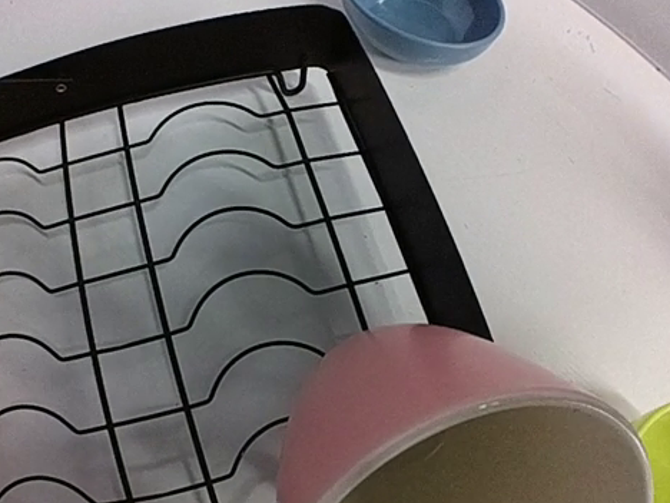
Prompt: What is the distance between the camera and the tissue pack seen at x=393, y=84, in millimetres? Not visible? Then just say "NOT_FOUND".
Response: NOT_FOUND

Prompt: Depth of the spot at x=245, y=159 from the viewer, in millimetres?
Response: around 256 millimetres

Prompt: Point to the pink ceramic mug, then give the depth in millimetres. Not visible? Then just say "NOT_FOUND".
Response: x=420, y=387, 88 millimetres

